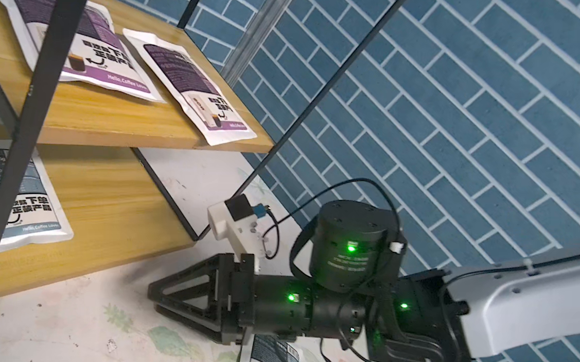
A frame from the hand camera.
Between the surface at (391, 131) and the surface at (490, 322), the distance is 49 centimeters.
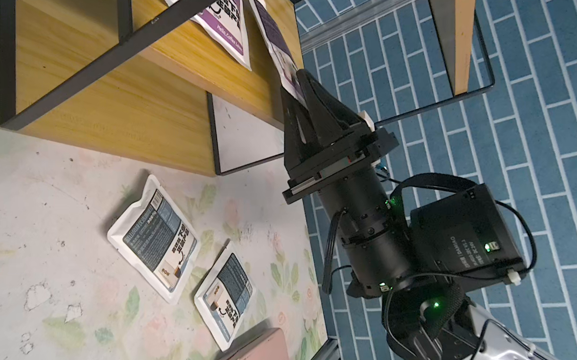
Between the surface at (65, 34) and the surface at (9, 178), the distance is 15 centimeters.
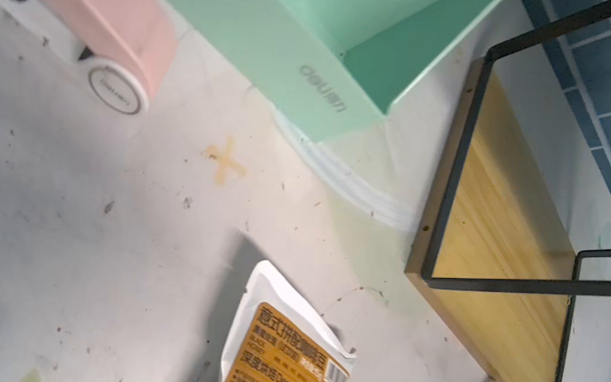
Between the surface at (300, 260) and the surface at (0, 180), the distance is 15 centimeters.
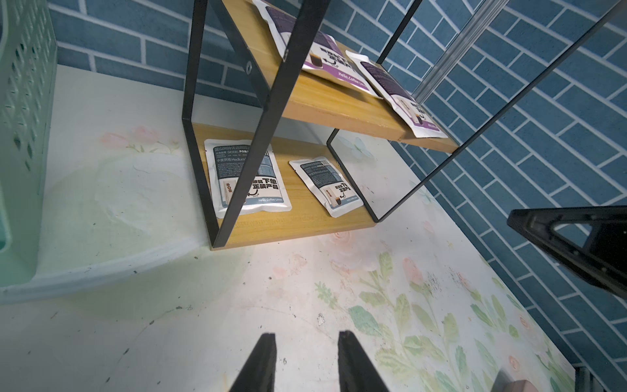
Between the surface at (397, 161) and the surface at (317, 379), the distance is 60 centimeters.
